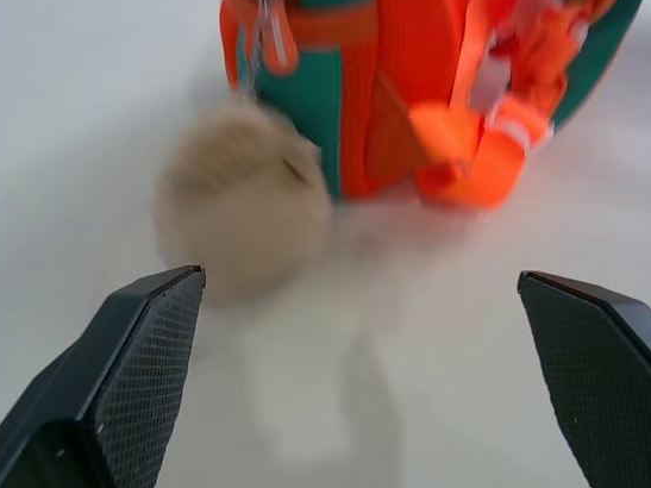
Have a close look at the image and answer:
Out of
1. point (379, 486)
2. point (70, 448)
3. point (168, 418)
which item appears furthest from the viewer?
point (379, 486)

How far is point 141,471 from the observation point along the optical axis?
0.070 metres

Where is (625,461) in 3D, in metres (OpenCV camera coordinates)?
(0.044, 0.032, 0.068)

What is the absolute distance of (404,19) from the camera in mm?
177

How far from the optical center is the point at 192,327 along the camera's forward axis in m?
0.100

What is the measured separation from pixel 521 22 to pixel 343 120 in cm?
10.0

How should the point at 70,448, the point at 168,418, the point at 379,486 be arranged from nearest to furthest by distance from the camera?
the point at 70,448, the point at 168,418, the point at 379,486

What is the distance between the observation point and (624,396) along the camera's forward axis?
68mm

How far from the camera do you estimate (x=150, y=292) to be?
0.079 metres

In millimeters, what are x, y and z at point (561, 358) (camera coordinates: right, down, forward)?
(45, 22, 87)

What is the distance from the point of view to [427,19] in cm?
17.9

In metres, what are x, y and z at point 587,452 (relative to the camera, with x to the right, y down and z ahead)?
(0.044, 0.035, 0.077)

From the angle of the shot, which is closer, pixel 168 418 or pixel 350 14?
pixel 168 418

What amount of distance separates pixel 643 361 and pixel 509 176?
170 mm

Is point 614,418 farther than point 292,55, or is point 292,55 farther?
point 292,55

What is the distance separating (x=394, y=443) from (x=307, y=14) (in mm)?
165

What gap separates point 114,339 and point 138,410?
11 millimetres

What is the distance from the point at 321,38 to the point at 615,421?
0.532ft

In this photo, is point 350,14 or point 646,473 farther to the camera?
point 350,14

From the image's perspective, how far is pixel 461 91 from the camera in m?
0.207

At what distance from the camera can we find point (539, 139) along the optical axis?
23.1cm

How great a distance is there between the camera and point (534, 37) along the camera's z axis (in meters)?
0.219

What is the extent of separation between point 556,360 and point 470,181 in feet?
0.459
